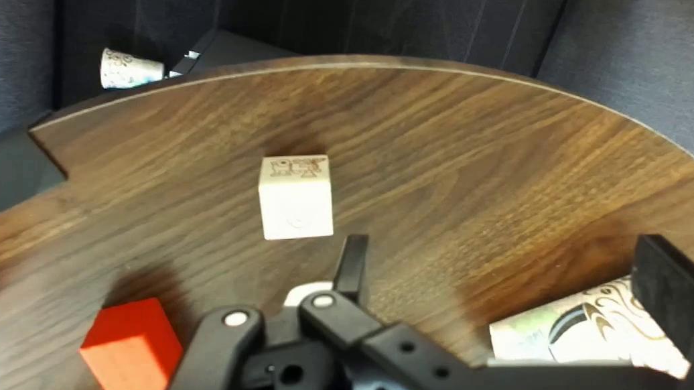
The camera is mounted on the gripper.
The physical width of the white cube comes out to 31 mm.
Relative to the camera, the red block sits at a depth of 233 mm.
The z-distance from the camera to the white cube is 218 mm.
